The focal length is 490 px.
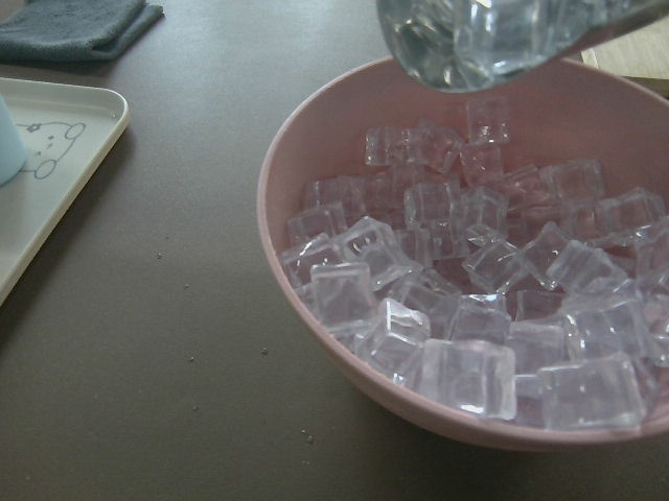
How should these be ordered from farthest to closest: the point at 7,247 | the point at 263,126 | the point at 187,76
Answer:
the point at 187,76 > the point at 263,126 > the point at 7,247

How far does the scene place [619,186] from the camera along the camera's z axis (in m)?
0.249

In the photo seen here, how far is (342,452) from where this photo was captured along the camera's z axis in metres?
0.226

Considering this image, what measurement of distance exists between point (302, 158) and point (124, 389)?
0.483ft

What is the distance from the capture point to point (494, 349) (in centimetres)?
15.5

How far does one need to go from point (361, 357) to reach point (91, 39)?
399 millimetres

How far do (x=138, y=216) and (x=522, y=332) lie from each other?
9.59 inches

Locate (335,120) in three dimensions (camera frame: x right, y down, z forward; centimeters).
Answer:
(0.0, -6.6, 24.0)

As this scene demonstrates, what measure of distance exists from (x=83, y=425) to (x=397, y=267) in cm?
17.1

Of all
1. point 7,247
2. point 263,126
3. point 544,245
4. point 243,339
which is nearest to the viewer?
point 544,245

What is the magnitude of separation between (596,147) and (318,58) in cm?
25.1

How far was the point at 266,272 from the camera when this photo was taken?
28.7 centimetres

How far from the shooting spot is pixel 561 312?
190 mm

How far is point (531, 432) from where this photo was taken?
0.434ft

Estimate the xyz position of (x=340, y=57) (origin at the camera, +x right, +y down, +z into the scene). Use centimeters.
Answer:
(0.5, -16.9, 42.0)

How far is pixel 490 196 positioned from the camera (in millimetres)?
249

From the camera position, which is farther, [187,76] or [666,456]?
[187,76]

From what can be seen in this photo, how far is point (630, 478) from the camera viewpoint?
217 millimetres

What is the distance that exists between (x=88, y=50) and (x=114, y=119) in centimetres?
8.9

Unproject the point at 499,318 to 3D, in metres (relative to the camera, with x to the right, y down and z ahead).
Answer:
(0.066, 0.026, 0.194)

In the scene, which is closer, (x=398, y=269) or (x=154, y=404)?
(x=398, y=269)

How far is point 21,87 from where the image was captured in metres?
0.390

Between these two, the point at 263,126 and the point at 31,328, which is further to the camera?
the point at 263,126
